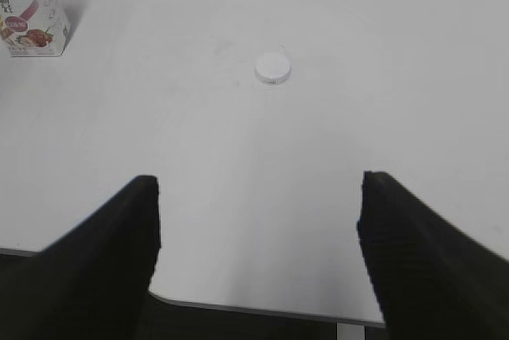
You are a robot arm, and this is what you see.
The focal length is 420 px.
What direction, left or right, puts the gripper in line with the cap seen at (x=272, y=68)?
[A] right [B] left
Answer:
A
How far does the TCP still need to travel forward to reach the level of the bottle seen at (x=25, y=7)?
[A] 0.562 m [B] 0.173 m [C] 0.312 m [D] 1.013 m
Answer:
C
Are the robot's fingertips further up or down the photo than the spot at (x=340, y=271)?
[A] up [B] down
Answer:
A
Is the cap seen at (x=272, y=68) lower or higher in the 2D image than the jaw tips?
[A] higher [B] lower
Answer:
A
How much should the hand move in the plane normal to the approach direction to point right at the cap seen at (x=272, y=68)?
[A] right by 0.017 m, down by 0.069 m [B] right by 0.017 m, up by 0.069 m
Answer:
A
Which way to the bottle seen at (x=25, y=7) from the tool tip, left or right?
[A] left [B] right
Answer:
A
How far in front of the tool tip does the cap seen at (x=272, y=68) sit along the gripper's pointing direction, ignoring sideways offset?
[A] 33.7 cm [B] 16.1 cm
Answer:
A
